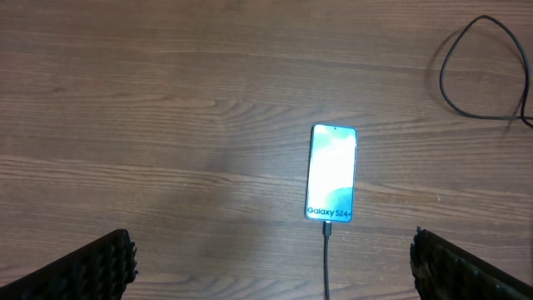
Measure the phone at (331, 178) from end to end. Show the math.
Physical size ≈ 15.6 cm
Edge pixels: (328, 220), (335, 125)
Size in pixels = √((335 - 328)² + (220 - 125)²) = 95 px
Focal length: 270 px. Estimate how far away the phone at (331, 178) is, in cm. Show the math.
Depth = focal length × physical size / size in pixels = 270 × 15.6 / 95 = 44.3 cm
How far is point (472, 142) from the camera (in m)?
0.47
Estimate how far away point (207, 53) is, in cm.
47.5
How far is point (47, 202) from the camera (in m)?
0.42
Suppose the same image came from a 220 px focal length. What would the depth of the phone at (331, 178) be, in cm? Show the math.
Depth = focal length × physical size / size in pixels = 220 × 15.6 / 95 = 36.1 cm
